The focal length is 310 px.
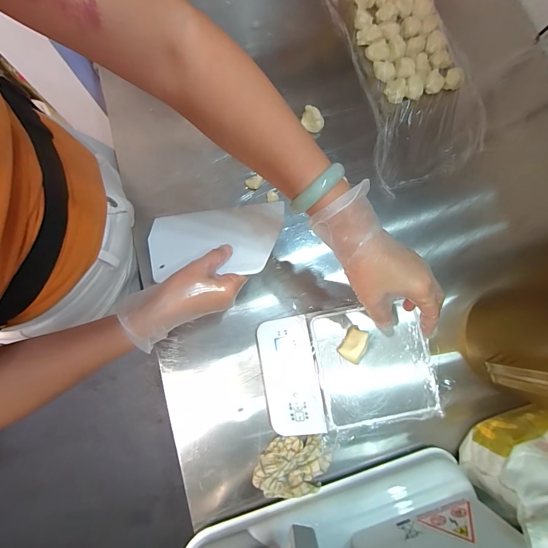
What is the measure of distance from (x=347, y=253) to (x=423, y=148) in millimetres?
367

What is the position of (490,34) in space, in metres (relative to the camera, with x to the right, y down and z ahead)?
(0.401, -0.443, 0.571)

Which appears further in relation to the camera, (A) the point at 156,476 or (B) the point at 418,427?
(A) the point at 156,476

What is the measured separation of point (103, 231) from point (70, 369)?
0.164 m

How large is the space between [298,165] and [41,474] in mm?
1706

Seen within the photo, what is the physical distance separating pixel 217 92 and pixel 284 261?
286 millimetres

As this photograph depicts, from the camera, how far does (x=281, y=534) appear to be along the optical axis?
378 millimetres

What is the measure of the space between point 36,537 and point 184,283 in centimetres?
161.7

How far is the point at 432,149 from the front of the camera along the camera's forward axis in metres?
0.526

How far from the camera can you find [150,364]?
1.265m

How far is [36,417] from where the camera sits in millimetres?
1253

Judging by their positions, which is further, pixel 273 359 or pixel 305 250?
pixel 305 250

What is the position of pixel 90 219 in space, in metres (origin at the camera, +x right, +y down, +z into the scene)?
(-0.213, -0.063, 0.358)

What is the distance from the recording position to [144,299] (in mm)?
330

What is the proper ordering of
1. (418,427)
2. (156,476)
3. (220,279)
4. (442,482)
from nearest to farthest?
(220,279)
(442,482)
(418,427)
(156,476)

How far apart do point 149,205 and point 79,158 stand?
0.144m

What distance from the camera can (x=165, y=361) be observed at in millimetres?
455

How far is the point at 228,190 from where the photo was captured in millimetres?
505

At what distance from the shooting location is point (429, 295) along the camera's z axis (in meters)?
0.291

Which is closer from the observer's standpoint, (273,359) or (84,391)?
(273,359)

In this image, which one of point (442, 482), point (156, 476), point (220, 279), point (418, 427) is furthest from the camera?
point (156, 476)

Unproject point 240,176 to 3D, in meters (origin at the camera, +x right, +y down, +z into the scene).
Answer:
(-0.055, -0.160, 0.509)

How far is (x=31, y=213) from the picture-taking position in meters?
0.287
